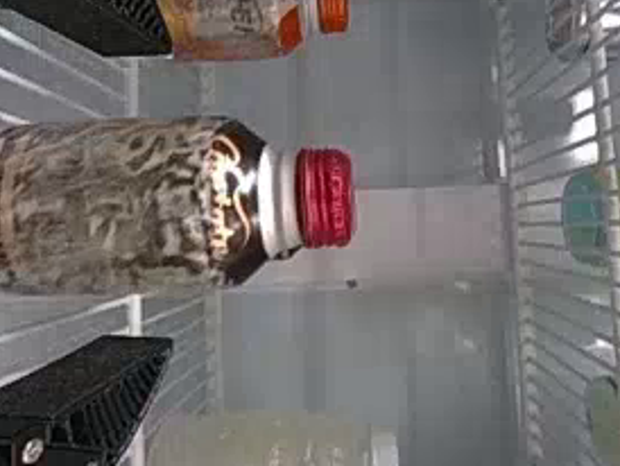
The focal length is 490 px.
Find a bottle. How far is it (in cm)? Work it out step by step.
Pixel: (114, 204)
Endpoints: (153, 121), (158, 291)
Span in the image = √((158 − 153)² + (291 − 121)²) = 170 px
True span ≈ 6.0 cm
Distance = focal length × true span ÷ span in the image = 490 × 6.0 ÷ 170 = 17.3 cm
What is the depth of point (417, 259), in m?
0.46
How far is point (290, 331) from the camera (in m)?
0.46
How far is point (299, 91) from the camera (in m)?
0.48
